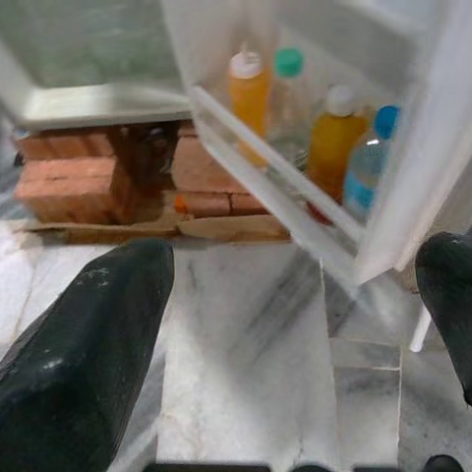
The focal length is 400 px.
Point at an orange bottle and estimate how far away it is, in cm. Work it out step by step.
Pixel: (339, 128)
Edge pixels: (319, 186), (352, 91)
Size in the image = sqrt((352 - 319)^2 + (186 - 91)^2) = 101 px
Physical size: about 11.5 cm
Distance = focal length * physical size / size in the image = 400 * 11.5 / 101 = 45.5 cm
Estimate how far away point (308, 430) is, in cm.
69.4
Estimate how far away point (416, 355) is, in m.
0.741
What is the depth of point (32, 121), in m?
0.770
